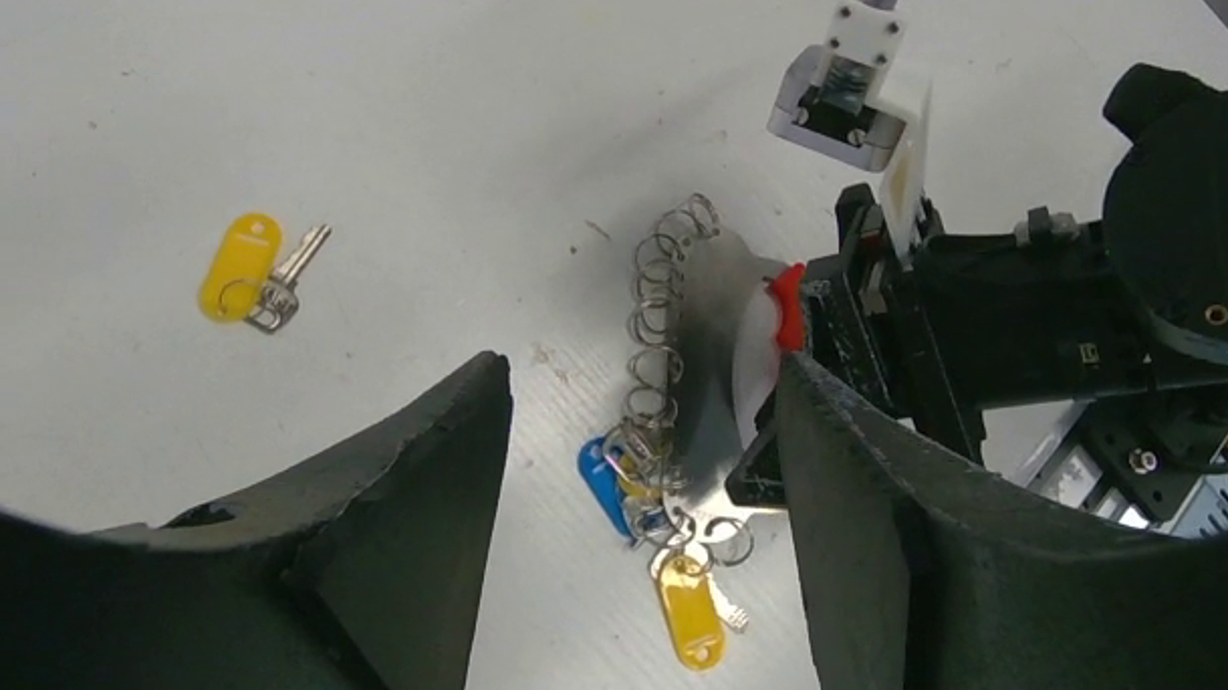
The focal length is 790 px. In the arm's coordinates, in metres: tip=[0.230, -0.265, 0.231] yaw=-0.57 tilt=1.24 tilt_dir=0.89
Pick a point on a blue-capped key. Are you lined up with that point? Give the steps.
Blue-capped key: at (593, 469)
Spot straight below the gripper: (501, 470)
Gap right in the picture: about 0.040 m
Gap up in the picture: about 0.002 m
Picture right, in the arm's axes = (cos(yaw), sin(yaw)) = (cos(-0.57), sin(-0.57)) = (0.842, -0.540)
Picture up, in the arm's axes = (-sin(yaw), cos(yaw)) = (0.540, 0.842)
Move = gap right * picture right + gap up * picture up = 0.040 * (0.842, -0.540) + 0.002 * (0.540, 0.842) = (0.035, -0.020) m
Target = tip + move = (0.230, -0.265) + (0.035, -0.020) = (0.265, -0.285) m
Distance to move = sqrt(0.035^2 + (-0.020)^2) = 0.040 m
Lined up (within 0.02 m)? 0.040 >= 0.02, so no
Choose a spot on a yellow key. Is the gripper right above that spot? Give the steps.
Yellow key: at (696, 630)
Spot straight below the gripper: (501, 470)
Gap right in the picture: about 0.089 m
Gap up in the picture: about -0.064 m
Picture right, in the arm's axes = (cos(yaw), sin(yaw)) = (cos(-0.57), sin(-0.57)) = (0.842, -0.540)
Picture up, in the arm's axes = (-sin(yaw), cos(yaw)) = (0.540, 0.842)
Move = gap right * picture right + gap up * picture up = 0.089 * (0.842, -0.540) + (-0.064) * (0.540, 0.842) = (0.040, -0.102) m
Target = tip + move = (0.230, -0.265) + (0.040, -0.102) = (0.270, -0.367) m
Distance to move = sqrt(0.040^2 + (-0.102)^2) = 0.110 m
Lined up (within 0.02 m)? 0.110 >= 0.02, so no
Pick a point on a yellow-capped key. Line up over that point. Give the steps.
Yellow-capped key: at (253, 241)
Spot straight below the gripper: (501, 470)
Gap right in the picture: about -0.112 m
Gap up in the picture: about 0.089 m
Picture right, in the arm's axes = (cos(yaw), sin(yaw)) = (cos(-0.57), sin(-0.57)) = (0.842, -0.540)
Picture up, in the arm's axes = (-sin(yaw), cos(yaw)) = (0.540, 0.842)
Move = gap right * picture right + gap up * picture up = -0.112 * (0.842, -0.540) + 0.089 * (0.540, 0.842) = (-0.046, 0.135) m
Target = tip + move = (0.230, -0.265) + (-0.046, 0.135) = (0.184, -0.130) m
Distance to move = sqrt((-0.046)^2 + 0.135^2) = 0.143 m
Lined up before moving (within 0.02 m)? 0.143 >= 0.02, so no
